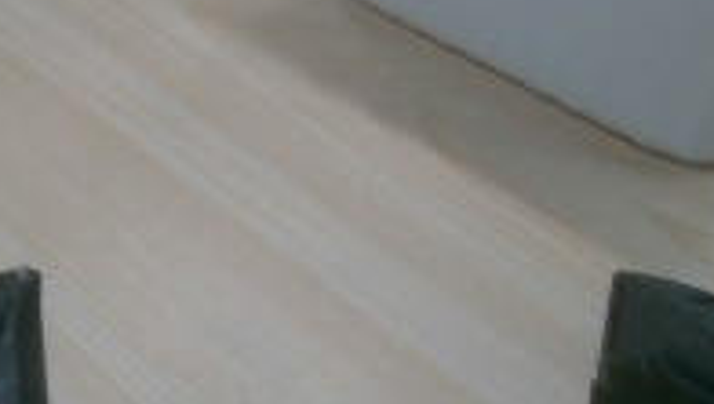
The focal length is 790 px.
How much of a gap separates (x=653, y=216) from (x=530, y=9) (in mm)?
61

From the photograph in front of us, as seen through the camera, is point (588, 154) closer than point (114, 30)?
Yes

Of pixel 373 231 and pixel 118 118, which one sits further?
pixel 118 118

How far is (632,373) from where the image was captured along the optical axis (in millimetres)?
93

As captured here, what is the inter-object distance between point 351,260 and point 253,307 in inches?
1.08

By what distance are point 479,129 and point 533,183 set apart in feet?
0.077

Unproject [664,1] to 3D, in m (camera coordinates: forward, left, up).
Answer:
(0.188, -0.066, 0.044)

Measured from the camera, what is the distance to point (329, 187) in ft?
0.697

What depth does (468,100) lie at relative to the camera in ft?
0.772

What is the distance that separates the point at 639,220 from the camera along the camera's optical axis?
0.676 ft

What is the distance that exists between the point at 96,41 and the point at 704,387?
0.725 ft

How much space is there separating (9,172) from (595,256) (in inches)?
6.20

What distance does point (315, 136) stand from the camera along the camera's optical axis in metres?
0.226

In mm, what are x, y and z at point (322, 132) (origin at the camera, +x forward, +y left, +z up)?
(226, 10, 19)

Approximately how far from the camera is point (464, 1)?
229 mm

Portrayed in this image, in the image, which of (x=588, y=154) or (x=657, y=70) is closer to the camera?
(x=657, y=70)

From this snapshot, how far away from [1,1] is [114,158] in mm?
96

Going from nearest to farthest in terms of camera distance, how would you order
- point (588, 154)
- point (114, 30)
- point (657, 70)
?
point (657, 70) < point (588, 154) < point (114, 30)

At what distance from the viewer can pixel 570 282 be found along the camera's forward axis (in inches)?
7.61

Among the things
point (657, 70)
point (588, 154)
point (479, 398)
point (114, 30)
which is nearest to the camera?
point (479, 398)

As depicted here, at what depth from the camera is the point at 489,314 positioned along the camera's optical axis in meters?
0.187

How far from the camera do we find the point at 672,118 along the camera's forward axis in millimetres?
205

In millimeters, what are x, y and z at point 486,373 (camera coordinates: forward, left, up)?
(176, -28, -38)
